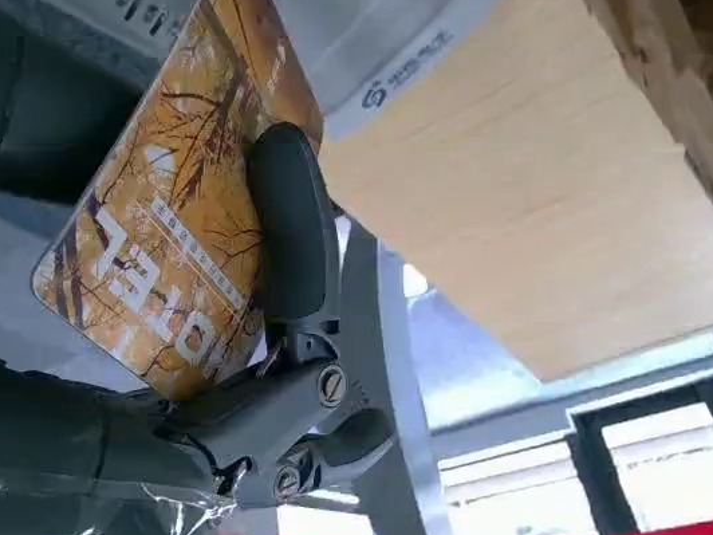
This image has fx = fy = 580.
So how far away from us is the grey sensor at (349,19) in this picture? 0.17 m
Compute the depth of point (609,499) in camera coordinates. 3.80 m
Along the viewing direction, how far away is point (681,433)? 3.85 m
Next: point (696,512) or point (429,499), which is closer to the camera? Point (429,499)
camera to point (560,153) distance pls 0.29 m
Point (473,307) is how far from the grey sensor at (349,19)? 0.30 m
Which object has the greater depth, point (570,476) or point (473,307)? Point (570,476)
